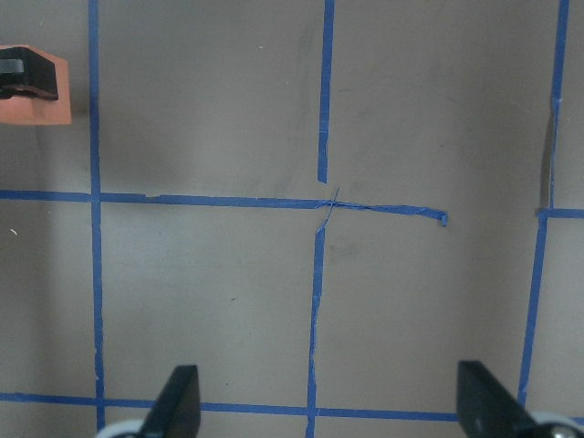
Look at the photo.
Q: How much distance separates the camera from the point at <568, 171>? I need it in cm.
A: Its depth is about 44.0cm.
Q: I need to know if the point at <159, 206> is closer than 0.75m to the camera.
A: Yes.
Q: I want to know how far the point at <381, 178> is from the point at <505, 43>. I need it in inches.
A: That's roughly 7.1in.
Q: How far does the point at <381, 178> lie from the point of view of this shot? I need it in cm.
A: Around 44.6cm.
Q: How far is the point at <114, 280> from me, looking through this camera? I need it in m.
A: It's 0.467m away.
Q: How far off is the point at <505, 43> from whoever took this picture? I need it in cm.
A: Its depth is about 42.5cm.
